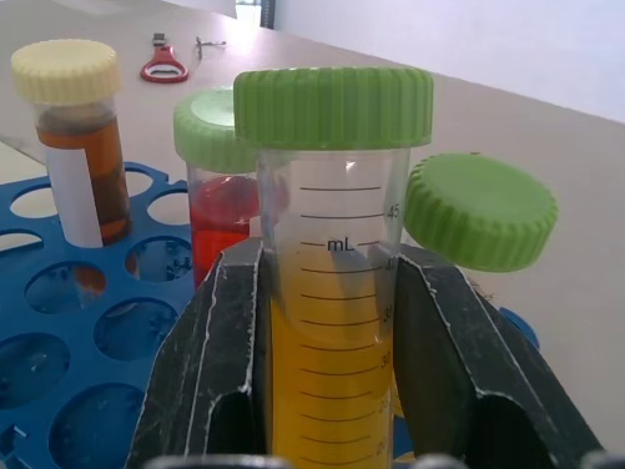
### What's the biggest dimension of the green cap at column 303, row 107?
3.2 cm

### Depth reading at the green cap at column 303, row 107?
7.4 cm

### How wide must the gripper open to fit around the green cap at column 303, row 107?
1.2 cm

